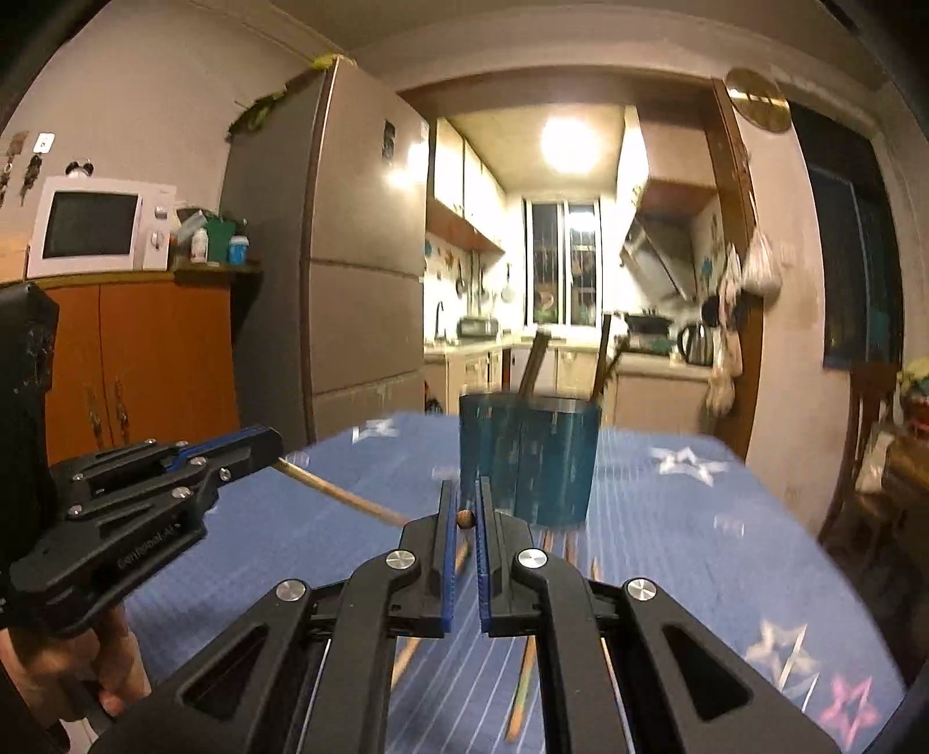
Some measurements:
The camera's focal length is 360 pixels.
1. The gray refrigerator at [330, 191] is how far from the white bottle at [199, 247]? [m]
0.38 m.
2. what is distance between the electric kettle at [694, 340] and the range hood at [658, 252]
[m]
0.68 m.
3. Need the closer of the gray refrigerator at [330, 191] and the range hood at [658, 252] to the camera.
The gray refrigerator.
